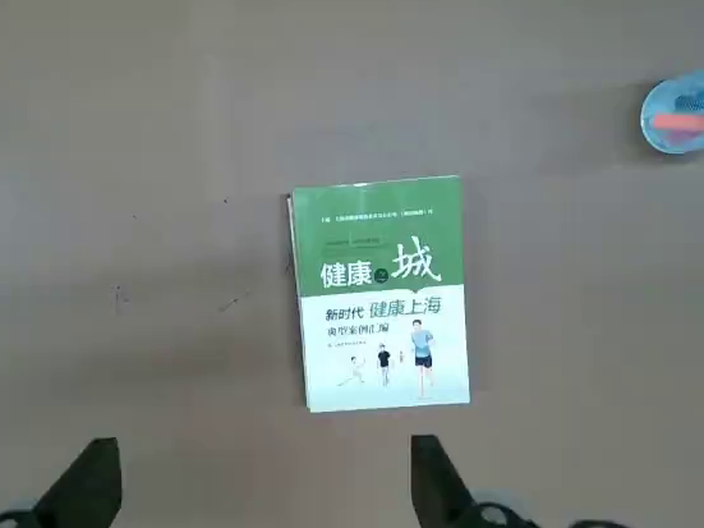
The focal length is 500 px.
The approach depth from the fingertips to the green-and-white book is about 0.36 meters.
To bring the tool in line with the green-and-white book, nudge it right.
